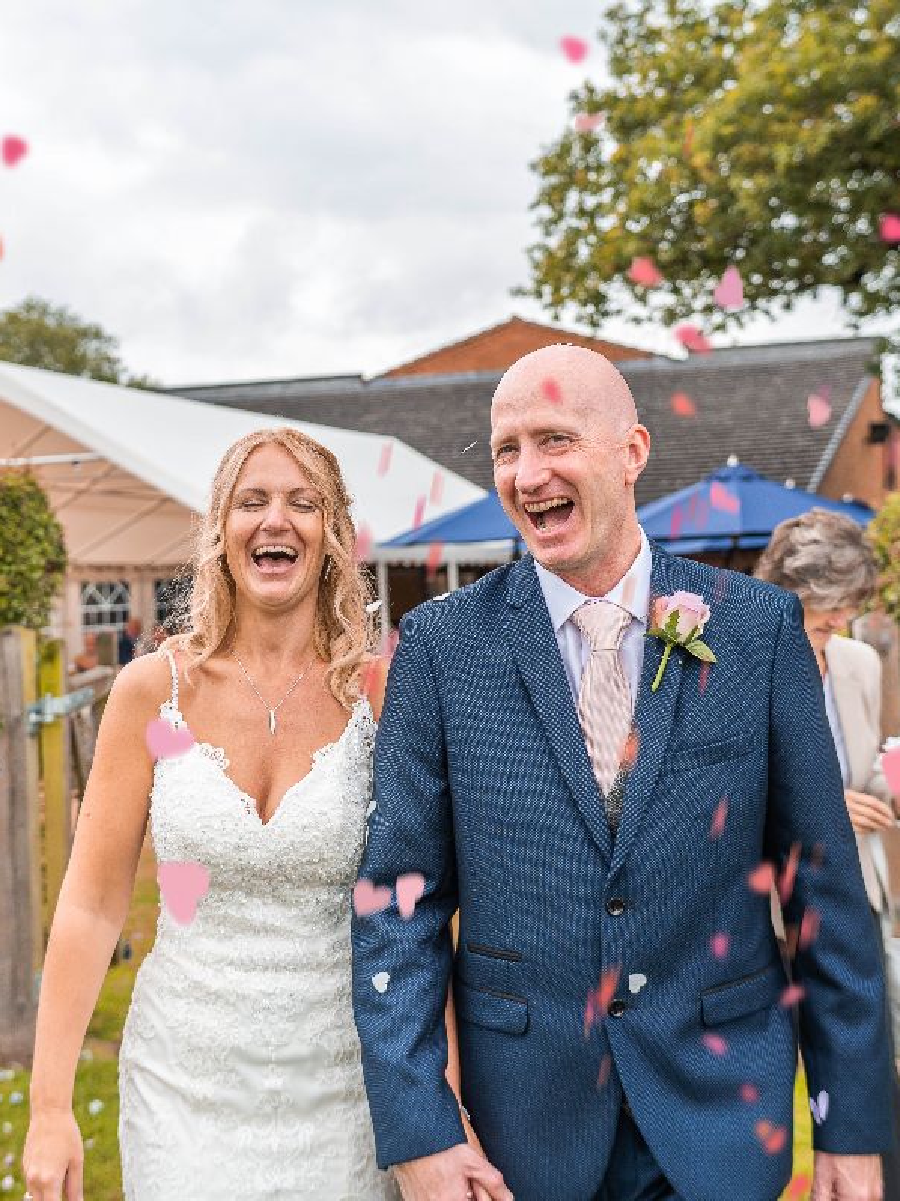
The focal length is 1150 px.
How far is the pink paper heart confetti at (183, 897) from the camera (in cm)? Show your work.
Endpoints: (183, 861), (183, 925)
Physical size ≈ 12.6 cm
Apparent size = 925 − 861 = 64 px
Depth = focal length × physical size / apparent size = 1150 × 12.6 / 64 = 226.4 cm
